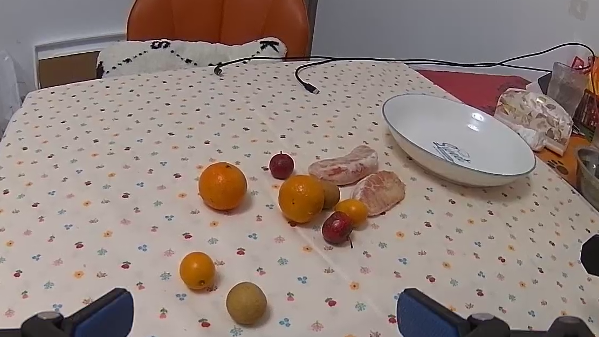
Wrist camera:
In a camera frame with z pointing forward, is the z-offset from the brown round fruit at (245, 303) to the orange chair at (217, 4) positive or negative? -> positive
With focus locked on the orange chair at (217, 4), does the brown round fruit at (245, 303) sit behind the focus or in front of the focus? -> in front of the focus
